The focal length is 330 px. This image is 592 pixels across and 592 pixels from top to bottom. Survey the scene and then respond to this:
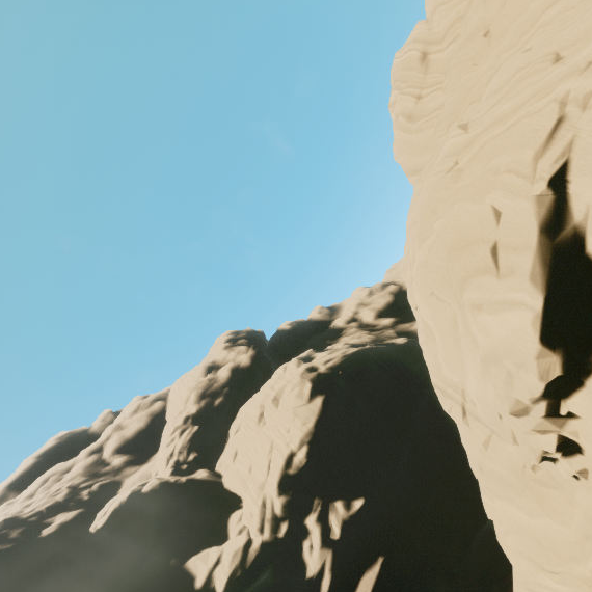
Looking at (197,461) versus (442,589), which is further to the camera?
(197,461)

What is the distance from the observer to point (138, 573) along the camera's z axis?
4726 centimetres

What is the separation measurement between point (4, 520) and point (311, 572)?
55.1 meters

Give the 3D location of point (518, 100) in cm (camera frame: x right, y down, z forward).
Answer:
(795, -697, 1168)

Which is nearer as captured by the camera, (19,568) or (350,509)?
(350,509)

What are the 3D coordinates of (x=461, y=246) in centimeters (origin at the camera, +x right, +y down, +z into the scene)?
(628, -185, 1243)

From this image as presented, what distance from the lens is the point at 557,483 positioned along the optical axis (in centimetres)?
1562

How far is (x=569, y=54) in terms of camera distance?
11.0 metres

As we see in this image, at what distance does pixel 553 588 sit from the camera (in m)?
15.7

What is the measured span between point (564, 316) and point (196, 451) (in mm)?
63415

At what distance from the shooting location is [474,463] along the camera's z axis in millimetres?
20166

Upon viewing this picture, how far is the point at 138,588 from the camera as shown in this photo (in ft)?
148

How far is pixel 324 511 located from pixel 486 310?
135ft

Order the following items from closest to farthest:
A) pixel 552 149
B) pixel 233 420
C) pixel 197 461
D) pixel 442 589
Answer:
pixel 552 149 → pixel 442 589 → pixel 197 461 → pixel 233 420

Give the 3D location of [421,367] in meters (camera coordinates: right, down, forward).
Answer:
(21.09, 12.02, 55.40)

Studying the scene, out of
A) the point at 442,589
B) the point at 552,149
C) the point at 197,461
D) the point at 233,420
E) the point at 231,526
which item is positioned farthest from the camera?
the point at 233,420

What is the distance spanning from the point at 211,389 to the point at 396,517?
43.1 meters

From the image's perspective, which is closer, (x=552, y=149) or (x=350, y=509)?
(x=552, y=149)

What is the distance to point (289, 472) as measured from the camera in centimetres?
4444

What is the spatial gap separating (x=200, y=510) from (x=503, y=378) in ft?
183

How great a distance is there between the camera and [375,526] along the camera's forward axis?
4051cm

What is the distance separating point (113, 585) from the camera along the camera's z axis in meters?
47.9

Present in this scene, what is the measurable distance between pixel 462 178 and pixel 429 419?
155 ft
